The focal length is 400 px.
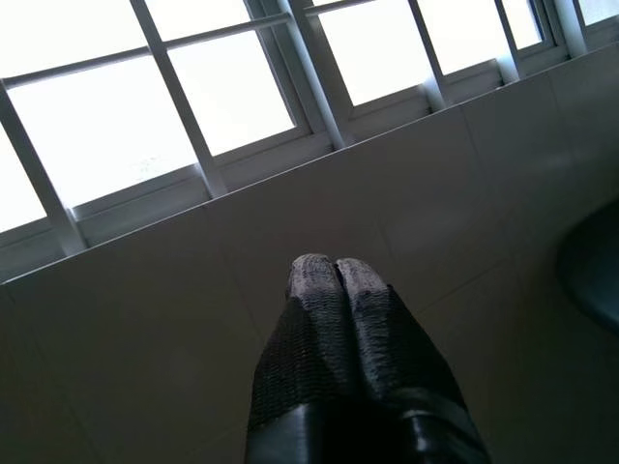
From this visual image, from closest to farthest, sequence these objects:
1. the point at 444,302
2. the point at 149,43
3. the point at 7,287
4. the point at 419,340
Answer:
the point at 419,340
the point at 7,287
the point at 149,43
the point at 444,302

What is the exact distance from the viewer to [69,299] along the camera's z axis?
1.232 ft

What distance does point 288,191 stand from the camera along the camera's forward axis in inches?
18.03

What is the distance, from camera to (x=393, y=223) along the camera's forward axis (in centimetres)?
51.7

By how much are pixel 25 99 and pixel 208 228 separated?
0.265m

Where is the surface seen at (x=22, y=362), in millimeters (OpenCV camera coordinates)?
(-268, 120, 363)

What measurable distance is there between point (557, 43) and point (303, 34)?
56.1cm

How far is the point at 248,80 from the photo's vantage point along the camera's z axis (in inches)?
21.75

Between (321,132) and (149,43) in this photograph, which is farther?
(321,132)

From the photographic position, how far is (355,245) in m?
0.495

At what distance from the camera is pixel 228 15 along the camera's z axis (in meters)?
0.532

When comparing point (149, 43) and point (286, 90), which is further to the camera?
point (286, 90)

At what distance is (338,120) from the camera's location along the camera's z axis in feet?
1.813

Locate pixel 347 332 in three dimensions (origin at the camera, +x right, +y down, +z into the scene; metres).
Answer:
(0.006, 0.017, 0.066)

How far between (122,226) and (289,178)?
0.210 meters

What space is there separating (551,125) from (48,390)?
30.34 inches

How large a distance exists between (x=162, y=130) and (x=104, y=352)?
0.279 m

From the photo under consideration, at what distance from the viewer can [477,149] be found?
57.6 cm

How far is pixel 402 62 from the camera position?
65.1 cm

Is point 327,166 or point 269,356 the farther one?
point 327,166

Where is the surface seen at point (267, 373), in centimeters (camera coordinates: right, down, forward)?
(-0.7, 2.3, 6.4)

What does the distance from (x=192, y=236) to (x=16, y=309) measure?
170 millimetres

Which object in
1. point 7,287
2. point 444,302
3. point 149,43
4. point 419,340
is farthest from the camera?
point 444,302
